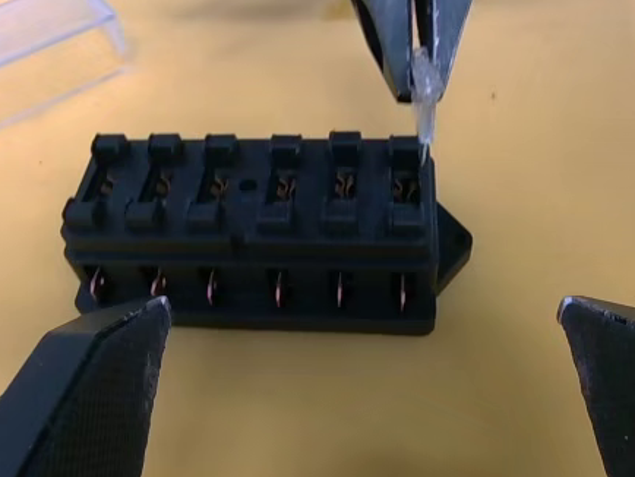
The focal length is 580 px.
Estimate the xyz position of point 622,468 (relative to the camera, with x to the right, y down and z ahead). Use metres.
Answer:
(0.044, 0.033, 0.081)

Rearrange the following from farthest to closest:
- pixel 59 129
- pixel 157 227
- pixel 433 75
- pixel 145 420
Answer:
pixel 59 129 → pixel 157 227 → pixel 433 75 → pixel 145 420

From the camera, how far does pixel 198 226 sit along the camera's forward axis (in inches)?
5.17

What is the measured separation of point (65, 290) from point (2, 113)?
3.54 inches

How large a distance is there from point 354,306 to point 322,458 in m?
0.036

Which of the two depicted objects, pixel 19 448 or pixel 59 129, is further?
pixel 59 129

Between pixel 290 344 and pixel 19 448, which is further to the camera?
pixel 290 344

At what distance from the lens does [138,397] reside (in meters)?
0.086

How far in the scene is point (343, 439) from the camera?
127mm

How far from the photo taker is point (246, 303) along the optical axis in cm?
14.4

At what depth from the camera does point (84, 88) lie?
0.712 ft

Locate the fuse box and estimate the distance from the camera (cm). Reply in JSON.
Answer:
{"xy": [259, 236], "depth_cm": 13.2}

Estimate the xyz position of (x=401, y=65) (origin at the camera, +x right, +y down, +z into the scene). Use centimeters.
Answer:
(1.7, -3.4, 11.7)

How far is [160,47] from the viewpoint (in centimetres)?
23.1

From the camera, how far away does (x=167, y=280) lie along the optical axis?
0.469ft

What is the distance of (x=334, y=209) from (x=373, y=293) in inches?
0.93

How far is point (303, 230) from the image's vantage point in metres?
0.132

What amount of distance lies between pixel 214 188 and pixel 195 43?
0.359 ft
